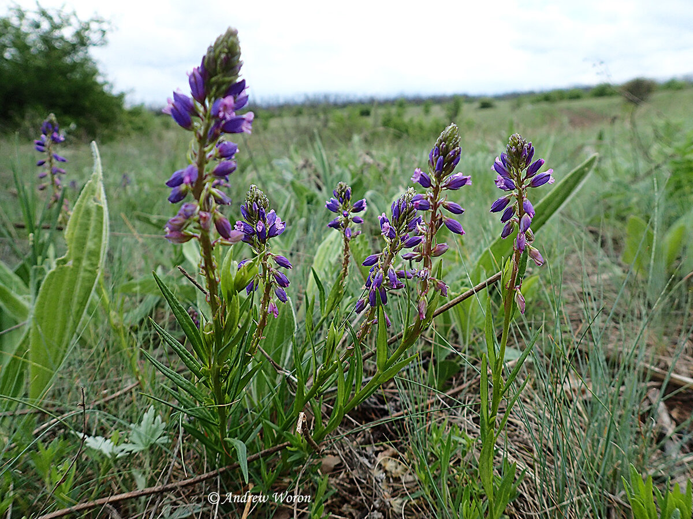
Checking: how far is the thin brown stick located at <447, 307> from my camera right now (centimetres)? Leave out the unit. 22.5
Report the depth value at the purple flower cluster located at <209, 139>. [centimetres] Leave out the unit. 16.5
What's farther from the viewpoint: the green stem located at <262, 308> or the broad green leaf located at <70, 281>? broad green leaf
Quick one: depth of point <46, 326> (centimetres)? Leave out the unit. 26.8
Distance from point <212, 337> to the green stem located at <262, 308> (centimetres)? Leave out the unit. 3.3
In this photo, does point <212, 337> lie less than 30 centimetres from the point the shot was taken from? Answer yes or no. Yes
